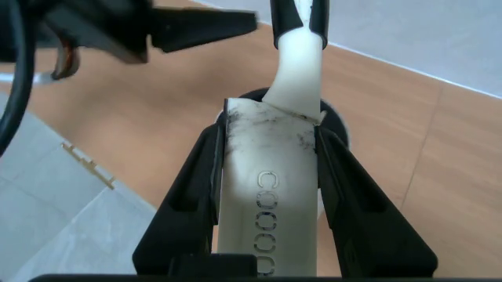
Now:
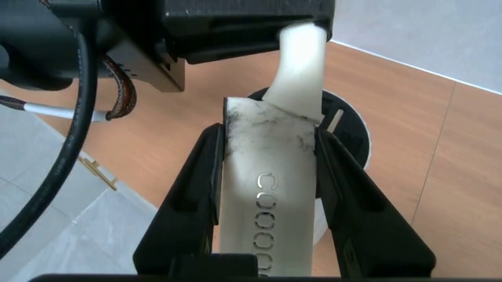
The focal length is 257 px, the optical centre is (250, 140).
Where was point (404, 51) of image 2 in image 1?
[394, 52]
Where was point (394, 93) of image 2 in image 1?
[385, 93]
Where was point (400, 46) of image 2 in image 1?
[390, 47]
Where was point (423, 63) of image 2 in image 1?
[413, 63]
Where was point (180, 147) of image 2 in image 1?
[174, 147]
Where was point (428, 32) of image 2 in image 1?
[416, 34]
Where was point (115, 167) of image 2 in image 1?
[111, 166]
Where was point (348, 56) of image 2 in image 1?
[340, 57]
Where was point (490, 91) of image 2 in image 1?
[477, 91]
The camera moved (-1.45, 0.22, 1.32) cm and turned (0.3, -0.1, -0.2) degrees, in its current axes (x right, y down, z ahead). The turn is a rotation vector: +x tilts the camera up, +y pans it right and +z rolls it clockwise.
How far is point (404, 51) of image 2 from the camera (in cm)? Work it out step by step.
Same point in image 1: (394, 52)
Lens distortion: small
With the camera's turn undone = (394, 52) rotated by (-0.3, 0.1, 0.2) degrees = (395, 54)
Parallax in x = 395 - 404 = -9 px, too small to triangulate
Estimated depth ~ 58.7 cm
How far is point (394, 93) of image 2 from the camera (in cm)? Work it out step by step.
Same point in image 1: (385, 93)
Lens distortion: small
With the camera's turn undone = (385, 93) rotated by (-0.3, 0.1, 0.2) degrees = (386, 95)
Parallax in x = 386 - 394 = -8 px, too small to triangulate
Estimated depth ~ 58.7 cm
